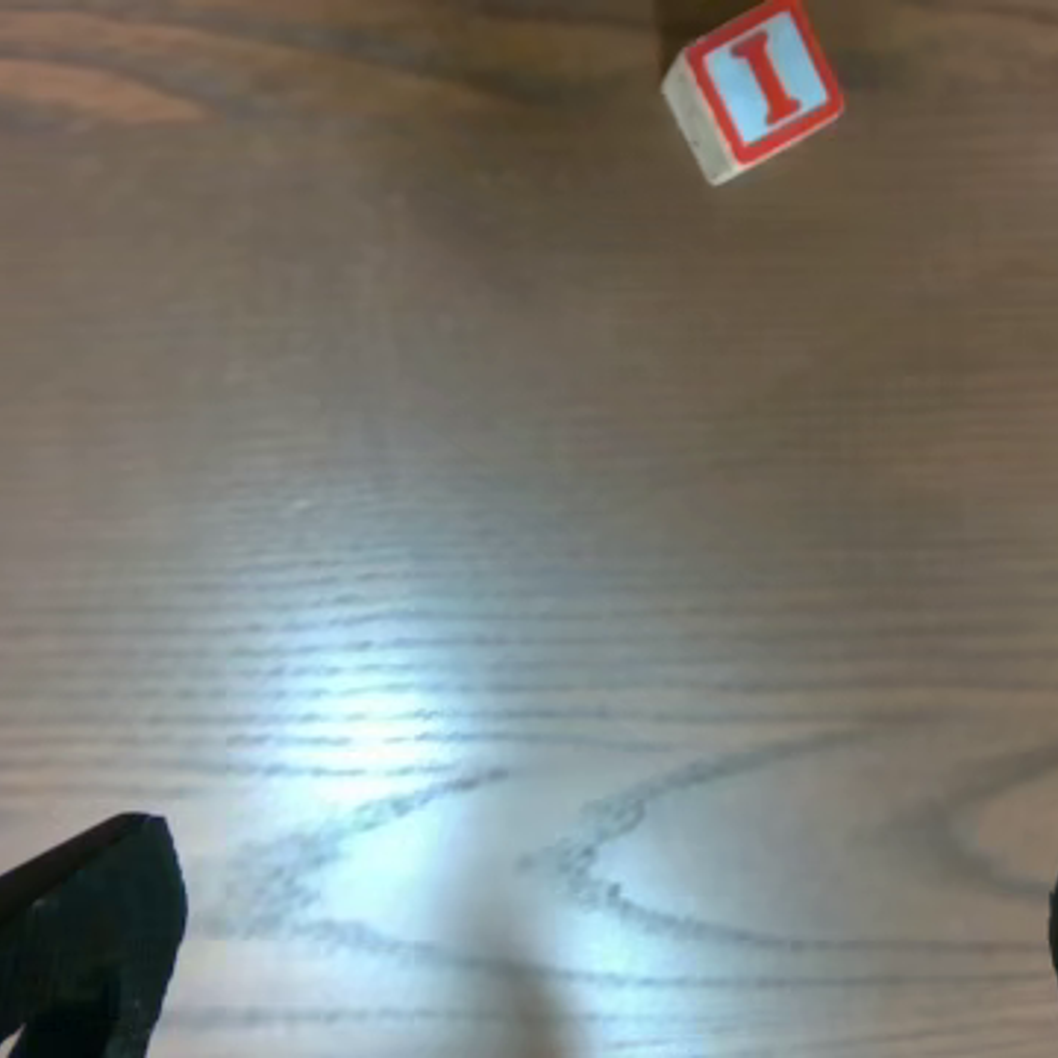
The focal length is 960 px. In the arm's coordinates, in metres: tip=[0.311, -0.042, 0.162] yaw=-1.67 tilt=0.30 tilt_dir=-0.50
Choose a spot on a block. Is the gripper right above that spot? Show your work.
Block: pixel (756, 98)
Going straight down, the gripper lands at: (531, 540)
Gap right in the picture ~ 0.050 m
Gap up in the picture ~ 0.110 m
Picture right, in the arm's axes = (cos(yaw), sin(yaw)) = (cos(-1.67), sin(-1.67)) = (-0.099, -0.995)
Picture up, in the arm's axes = (-sin(yaw), cos(yaw)) = (0.995, -0.099)
Move = gap right * picture right + gap up * picture up = 0.050 * (-0.099, -0.995) + 0.110 * (0.995, -0.099) = (0.105, -0.061) m
Goal = tip + move = (0.311, -0.042) + (0.105, -0.061) = (0.416, -0.103) m
Length of the move = sqrt(0.105**2 + (-0.061)**2) = 0.121 m
Lined up (within 0.02 m)? 0.121 >= 0.02, so no
